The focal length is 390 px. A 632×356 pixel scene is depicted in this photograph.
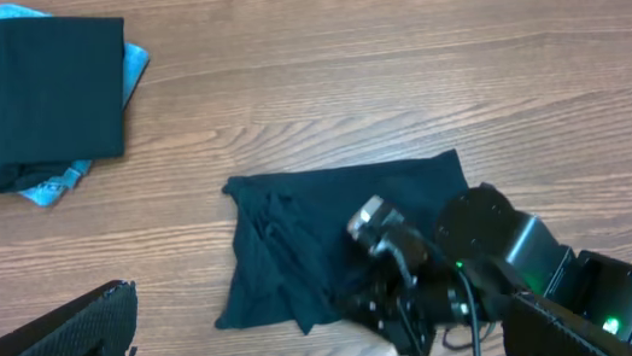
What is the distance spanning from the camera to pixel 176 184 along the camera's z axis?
1.663 ft

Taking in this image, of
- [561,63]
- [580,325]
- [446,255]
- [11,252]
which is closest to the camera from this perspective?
[580,325]

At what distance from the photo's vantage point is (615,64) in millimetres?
547

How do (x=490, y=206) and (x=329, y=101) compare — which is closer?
(x=490, y=206)

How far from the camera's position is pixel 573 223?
0.49 metres

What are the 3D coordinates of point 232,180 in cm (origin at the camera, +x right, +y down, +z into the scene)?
(-10.5, 0.3, 49.6)

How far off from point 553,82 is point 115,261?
628 mm

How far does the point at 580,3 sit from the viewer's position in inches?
22.58

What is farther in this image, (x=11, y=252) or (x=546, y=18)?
(x=546, y=18)

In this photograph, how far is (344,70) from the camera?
54.6 cm

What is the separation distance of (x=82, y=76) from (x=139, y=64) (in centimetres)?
8.0

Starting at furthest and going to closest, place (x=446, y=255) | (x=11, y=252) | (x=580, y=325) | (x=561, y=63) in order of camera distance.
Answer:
(x=561, y=63)
(x=11, y=252)
(x=446, y=255)
(x=580, y=325)

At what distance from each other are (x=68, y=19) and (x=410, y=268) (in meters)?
0.49

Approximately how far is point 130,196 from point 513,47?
56.6 centimetres

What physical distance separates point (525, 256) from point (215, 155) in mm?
388

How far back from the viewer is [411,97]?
536 mm

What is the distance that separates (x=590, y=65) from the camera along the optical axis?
1.793 ft

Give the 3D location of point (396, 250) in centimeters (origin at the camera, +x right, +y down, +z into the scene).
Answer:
(7.0, 6.3, 34.3)

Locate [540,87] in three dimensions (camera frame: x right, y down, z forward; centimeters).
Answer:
(31.6, -12.7, 53.8)

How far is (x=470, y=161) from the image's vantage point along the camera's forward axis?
512 mm

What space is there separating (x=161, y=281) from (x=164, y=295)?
0.02 m

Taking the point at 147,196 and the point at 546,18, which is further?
the point at 546,18

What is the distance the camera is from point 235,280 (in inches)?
18.23
